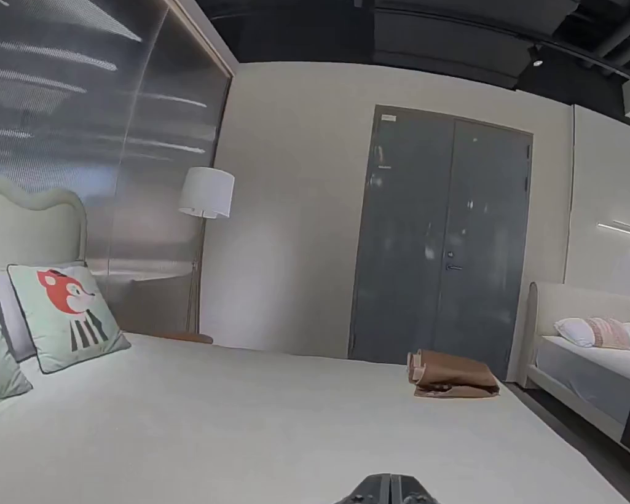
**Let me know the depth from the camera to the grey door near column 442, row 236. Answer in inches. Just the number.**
111.2

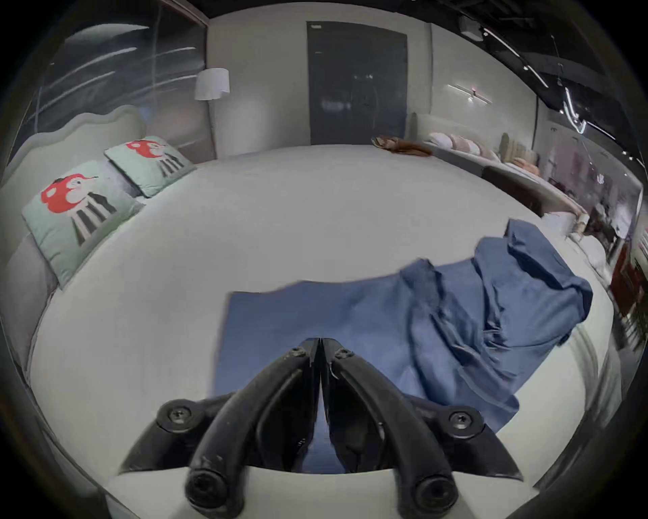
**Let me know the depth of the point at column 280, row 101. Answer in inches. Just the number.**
76.9

